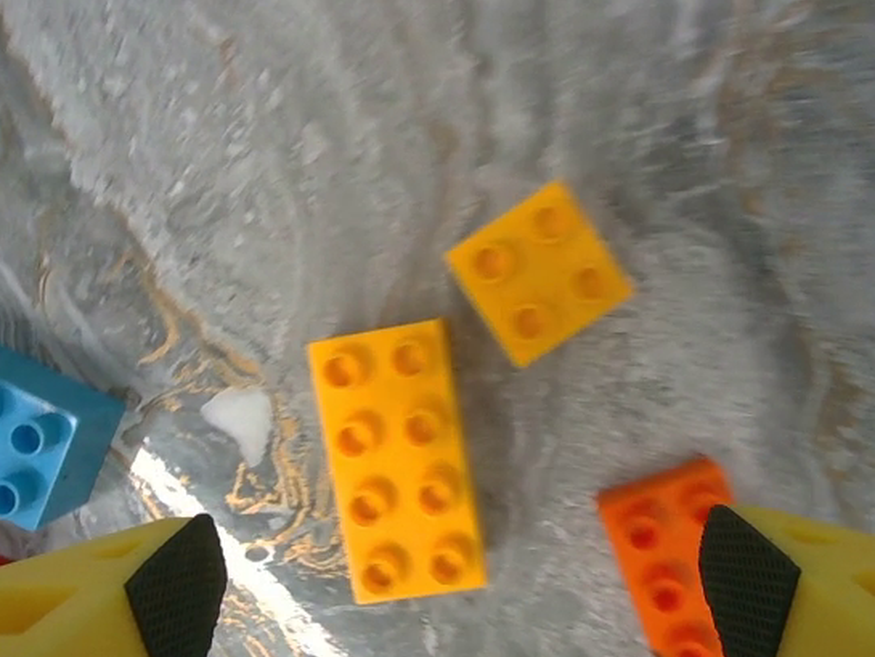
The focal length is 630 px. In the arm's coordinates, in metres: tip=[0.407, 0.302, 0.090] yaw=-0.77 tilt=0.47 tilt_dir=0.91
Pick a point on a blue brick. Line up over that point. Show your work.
Blue brick: pixel (24, 434)
Where the gripper would land: (471, 460)
Gap right in the picture ≈ -0.108 m
Gap up in the picture ≈ 0.007 m
Picture right, in the arm's axes = (cos(yaw), sin(yaw)) = (cos(-0.77), sin(-0.77)) = (0.718, -0.696)
Picture up, in the arm's axes = (-sin(yaw), cos(yaw)) = (0.696, 0.718)
Move = gap right × picture right + gap up × picture up = -0.108 × (0.718, -0.696) + 0.007 × (0.696, 0.718) = (-0.073, 0.080) m
Goal = tip + move = (0.407, 0.302) + (-0.073, 0.080) = (0.334, 0.382) m
Distance to move = √((-0.073)² + 0.080²) = 0.108 m
Lined up before the move (within 0.02 m)? 0.108 ≥ 0.02, so no
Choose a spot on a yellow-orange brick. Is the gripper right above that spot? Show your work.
Yellow-orange brick: pixel (384, 386)
Where the gripper would land: (471, 460)
Gap right in the picture ≈ -0.020 m
Gap up in the picture ≈ 0.017 m
Picture right, in the arm's axes = (cos(yaw), sin(yaw)) = (cos(-0.77), sin(-0.77)) = (0.718, -0.696)
Picture up, in the arm's axes = (-sin(yaw), cos(yaw)) = (0.696, 0.718)
Move = gap right × picture right + gap up × picture up = -0.020 × (0.718, -0.696) + 0.017 × (0.696, 0.718) = (-0.003, 0.026) m
Goal = tip + move = (0.407, 0.302) + (-0.003, 0.026) = (0.404, 0.328) m
Distance to move = √((-0.003)² + 0.026²) = 0.026 m
Lined up (within 0.02 m)? 0.026 ≥ 0.02, so no
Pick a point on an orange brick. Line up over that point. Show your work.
Orange brick: pixel (652, 518)
Where the gripper would land: (471, 460)
Gap right in the picture ≈ 0.043 m
Gap up in the picture ≈ -0.016 m
Picture right, in the arm's axes = (cos(yaw), sin(yaw)) = (cos(-0.77), sin(-0.77)) = (0.718, -0.696)
Picture up, in the arm's axes = (-sin(yaw), cos(yaw)) = (0.696, 0.718)
Move = gap right × picture right + gap up × picture up = 0.043 × (0.718, -0.696) + (-0.016) × (0.696, 0.718) = (0.020, -0.041) m
Goal = tip + move = (0.407, 0.302) + (0.020, -0.041) = (0.427, 0.261) m
Distance to move = √(0.020² + (-0.041)²) = 0.046 m
Lined up before the move (within 0.02 m)? 0.046 ≥ 0.02, so no
